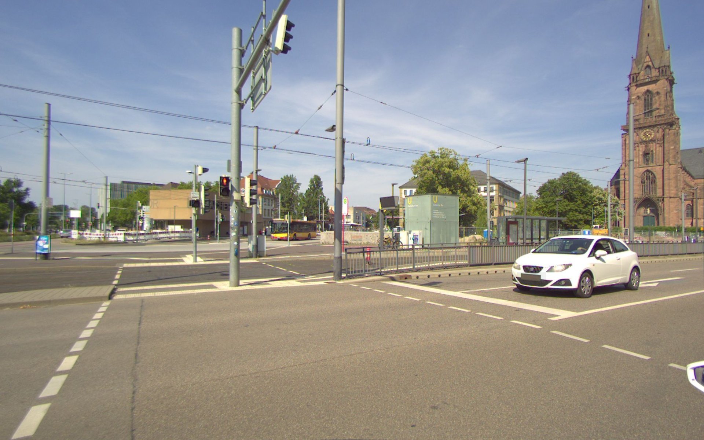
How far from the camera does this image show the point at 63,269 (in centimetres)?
1380

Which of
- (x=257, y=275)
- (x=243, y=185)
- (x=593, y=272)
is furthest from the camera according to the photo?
(x=257, y=275)

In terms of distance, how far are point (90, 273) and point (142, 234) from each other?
38.4 metres

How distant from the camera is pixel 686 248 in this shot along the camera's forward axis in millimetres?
26381

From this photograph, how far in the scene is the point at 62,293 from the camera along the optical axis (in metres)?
7.74

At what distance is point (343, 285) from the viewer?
9.64 meters

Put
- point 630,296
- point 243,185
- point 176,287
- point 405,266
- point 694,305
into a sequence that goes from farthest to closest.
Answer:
point 405,266
point 243,185
point 176,287
point 630,296
point 694,305

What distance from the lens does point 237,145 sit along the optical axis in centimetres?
1018

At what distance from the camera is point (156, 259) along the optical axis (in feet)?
57.3

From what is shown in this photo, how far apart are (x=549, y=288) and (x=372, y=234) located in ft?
99.2

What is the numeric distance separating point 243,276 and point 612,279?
1061cm

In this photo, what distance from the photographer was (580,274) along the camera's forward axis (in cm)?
823

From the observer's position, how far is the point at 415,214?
28845 mm

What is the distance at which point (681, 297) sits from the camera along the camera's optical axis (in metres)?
7.73

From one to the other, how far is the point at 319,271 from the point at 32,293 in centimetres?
778

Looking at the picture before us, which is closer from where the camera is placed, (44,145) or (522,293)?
(522,293)

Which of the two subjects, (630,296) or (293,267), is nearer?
(630,296)

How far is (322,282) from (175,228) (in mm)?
48917

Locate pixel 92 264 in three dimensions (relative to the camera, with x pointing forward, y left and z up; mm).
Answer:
(15170, 11013, -1693)

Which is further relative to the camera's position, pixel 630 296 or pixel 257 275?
pixel 257 275

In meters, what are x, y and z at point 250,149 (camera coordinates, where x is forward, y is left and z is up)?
(20.78, 5.99, 4.08)

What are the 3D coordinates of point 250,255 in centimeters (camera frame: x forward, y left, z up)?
(2031, 587, -175)

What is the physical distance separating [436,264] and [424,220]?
14.3 m
